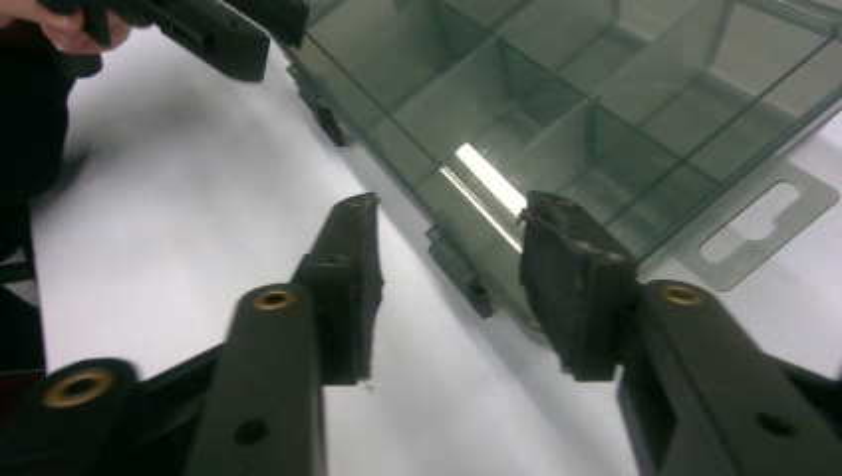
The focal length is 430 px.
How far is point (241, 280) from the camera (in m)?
0.210
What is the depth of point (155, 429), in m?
0.062
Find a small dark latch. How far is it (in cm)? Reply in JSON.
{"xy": [457, 270], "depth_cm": 14.1}
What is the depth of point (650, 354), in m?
0.066
